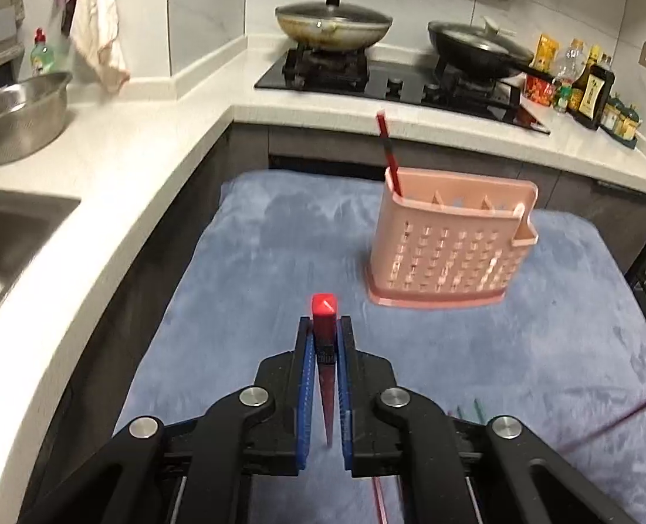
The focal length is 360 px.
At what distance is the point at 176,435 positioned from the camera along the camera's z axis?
0.236 ft

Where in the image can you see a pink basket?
[446, 251]

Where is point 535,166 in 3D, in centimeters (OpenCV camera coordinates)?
(51.3, -22.1, 73.8)

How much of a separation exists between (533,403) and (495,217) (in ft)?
0.70

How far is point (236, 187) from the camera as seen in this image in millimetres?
566

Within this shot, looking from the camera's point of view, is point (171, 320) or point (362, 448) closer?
point (362, 448)

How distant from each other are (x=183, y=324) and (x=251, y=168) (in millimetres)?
524

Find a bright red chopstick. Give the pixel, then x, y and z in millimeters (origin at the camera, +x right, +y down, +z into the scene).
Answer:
(324, 307), at (1, 15, 115)

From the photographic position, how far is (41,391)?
9.33 inches

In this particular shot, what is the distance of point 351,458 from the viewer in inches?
2.73

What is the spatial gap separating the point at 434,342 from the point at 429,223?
0.461 feet

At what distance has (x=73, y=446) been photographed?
284 millimetres

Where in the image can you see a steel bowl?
(16, 122)

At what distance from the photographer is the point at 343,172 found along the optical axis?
2.647 feet

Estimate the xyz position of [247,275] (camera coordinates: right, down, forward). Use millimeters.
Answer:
(-92, 17, 437)

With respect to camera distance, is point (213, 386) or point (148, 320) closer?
point (213, 386)

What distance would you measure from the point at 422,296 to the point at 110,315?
37.8 cm

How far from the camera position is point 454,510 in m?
0.05

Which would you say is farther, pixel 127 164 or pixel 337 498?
pixel 127 164

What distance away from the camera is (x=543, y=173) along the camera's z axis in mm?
746
